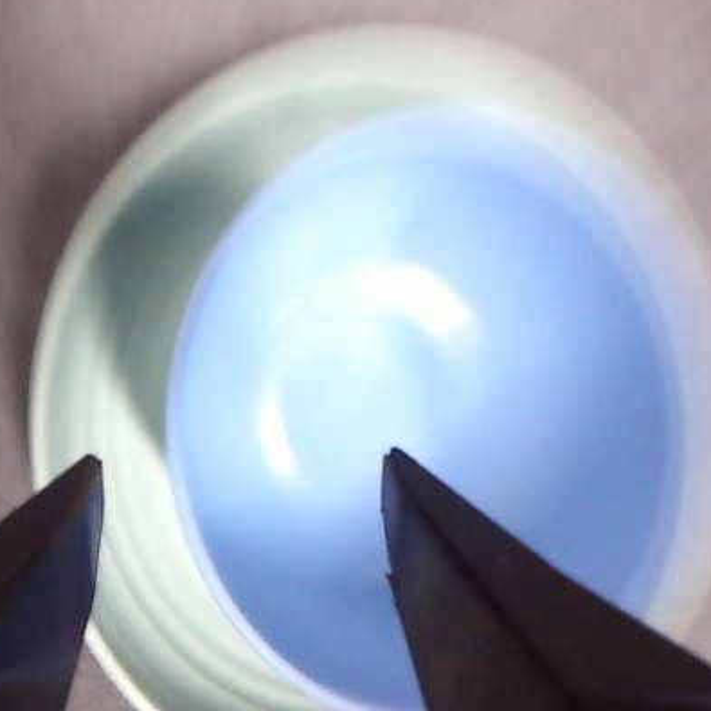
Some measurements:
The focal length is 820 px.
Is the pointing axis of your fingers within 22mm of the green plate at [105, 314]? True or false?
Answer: False.
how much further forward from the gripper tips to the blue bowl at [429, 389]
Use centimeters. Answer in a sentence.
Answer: Depth-wise, along the approach, the blue bowl at [429, 389] lies in front of the fingers by 11.5cm.
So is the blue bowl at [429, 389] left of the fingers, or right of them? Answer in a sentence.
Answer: In this image, the blue bowl at [429, 389] sits on the gripper's right.
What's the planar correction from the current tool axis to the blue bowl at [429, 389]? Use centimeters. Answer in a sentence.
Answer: To center the blue bowl at [429, 389] on the tool axis, the gripper moves 5.5cm to the right and 4.7cm down.
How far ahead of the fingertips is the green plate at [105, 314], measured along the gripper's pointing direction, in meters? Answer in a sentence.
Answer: Projected onto the approach axis, the distance from the fingertips to the green plate at [105, 314] comes to 0.092m.
